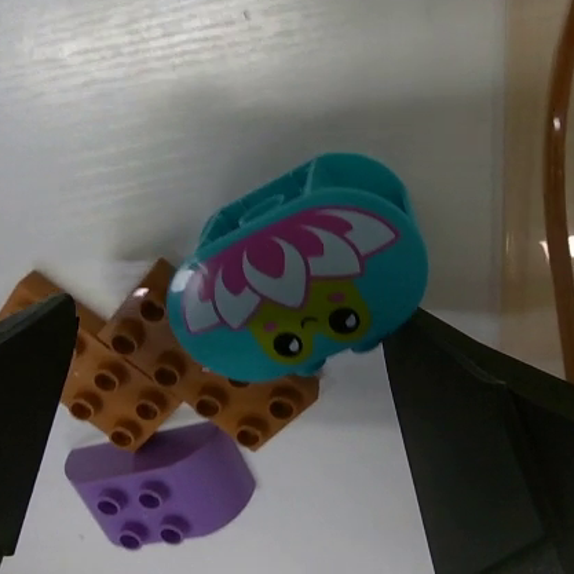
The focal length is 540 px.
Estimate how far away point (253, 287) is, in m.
0.124
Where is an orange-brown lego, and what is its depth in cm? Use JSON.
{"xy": [252, 412], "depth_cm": 16.7}
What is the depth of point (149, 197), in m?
0.154
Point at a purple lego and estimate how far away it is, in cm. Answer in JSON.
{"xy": [175, 490], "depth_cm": 17.3}
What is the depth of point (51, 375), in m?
0.133
